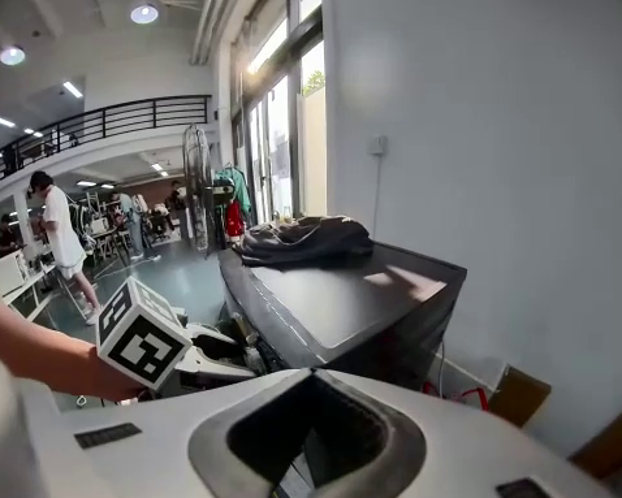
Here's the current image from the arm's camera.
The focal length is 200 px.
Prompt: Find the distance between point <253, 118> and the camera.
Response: About 2884 mm.

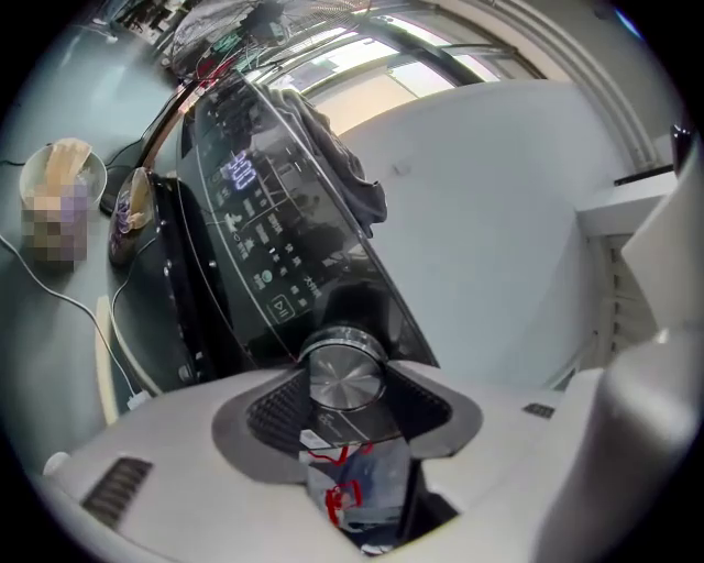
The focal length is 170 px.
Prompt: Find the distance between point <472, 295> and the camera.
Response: About 772 mm.

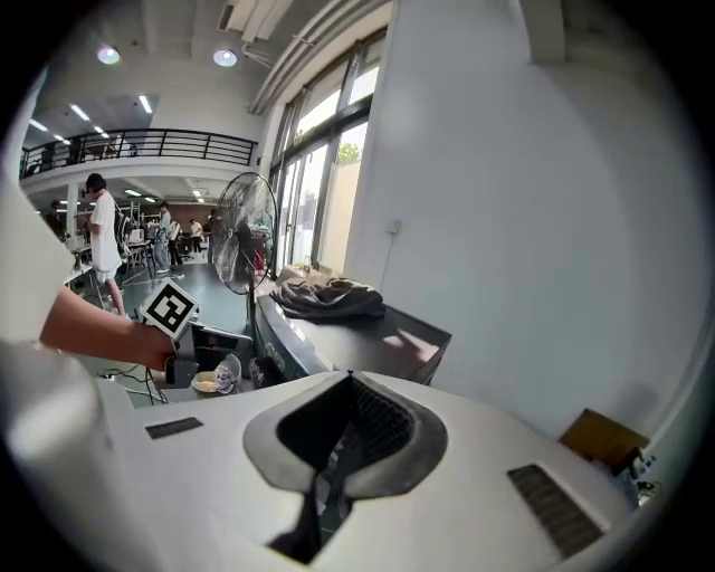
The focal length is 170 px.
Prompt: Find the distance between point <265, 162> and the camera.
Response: About 3156 mm.

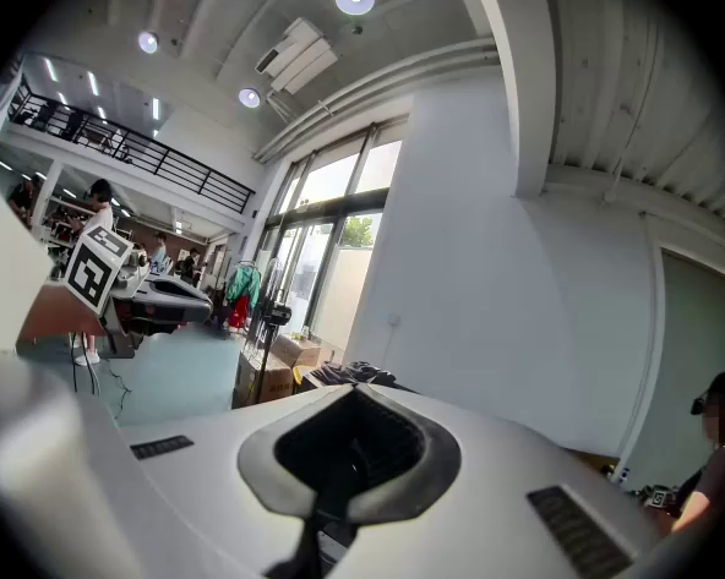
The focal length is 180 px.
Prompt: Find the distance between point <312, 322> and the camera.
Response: About 2413 mm.

